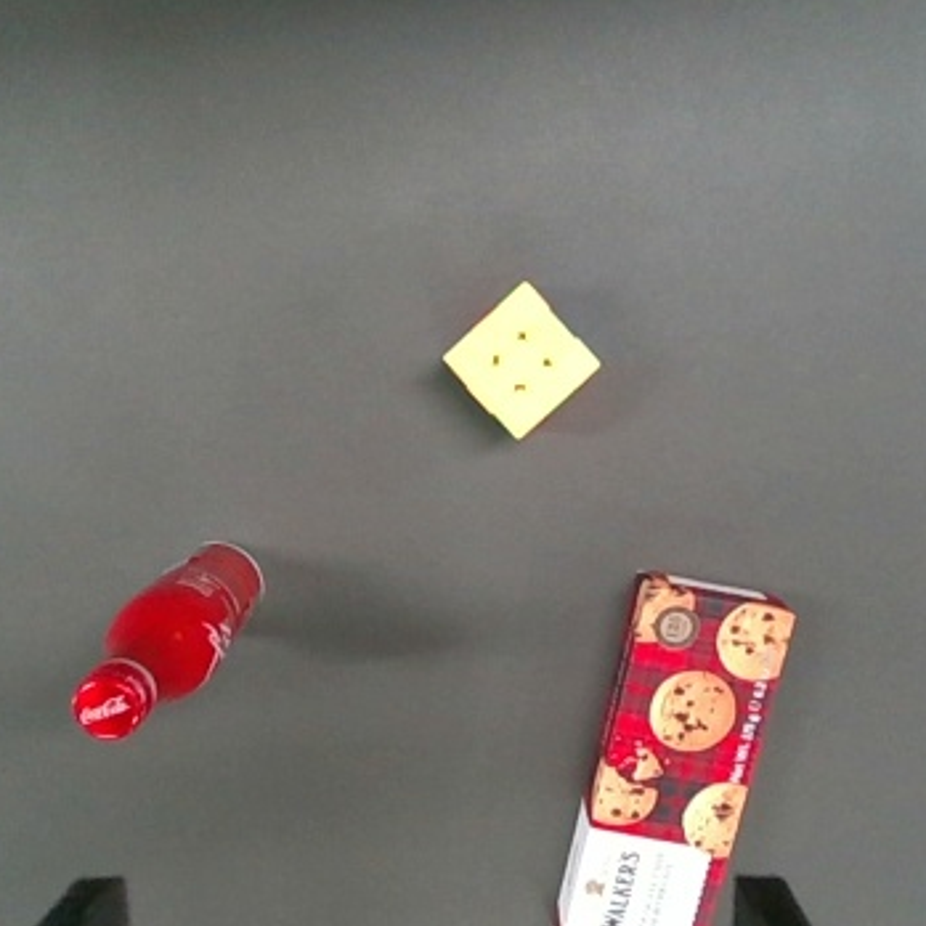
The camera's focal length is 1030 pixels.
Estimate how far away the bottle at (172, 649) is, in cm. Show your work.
Actual size ≈ 5.1 cm
Edges: (128, 604), (204, 681)
Apparent size = √((204 - 128)² + (681 - 604)²) = 108 px
Distance = focal length × actual size / apparent size = 1030 × 5.1 / 108 = 48.6 cm
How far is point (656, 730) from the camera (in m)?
0.57
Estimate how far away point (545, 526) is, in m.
0.58
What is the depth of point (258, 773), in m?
0.61
